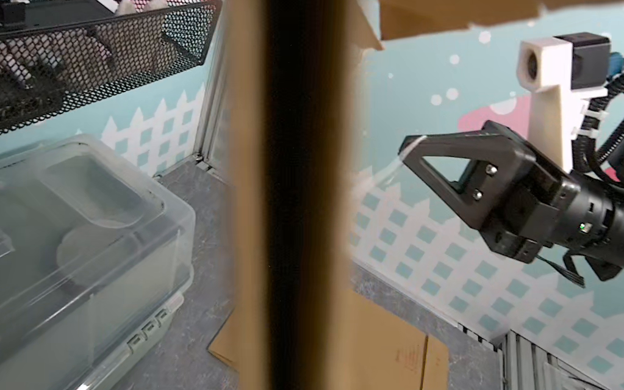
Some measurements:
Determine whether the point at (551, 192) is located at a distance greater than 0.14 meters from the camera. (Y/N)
Y

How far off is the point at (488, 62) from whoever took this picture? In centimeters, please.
65.9 centimeters

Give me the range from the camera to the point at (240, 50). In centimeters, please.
6.5 centimeters

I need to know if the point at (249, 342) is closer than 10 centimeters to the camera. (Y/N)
Y

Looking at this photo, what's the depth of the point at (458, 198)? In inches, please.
12.7 inches

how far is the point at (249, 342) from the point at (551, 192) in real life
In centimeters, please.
28.0 centimeters

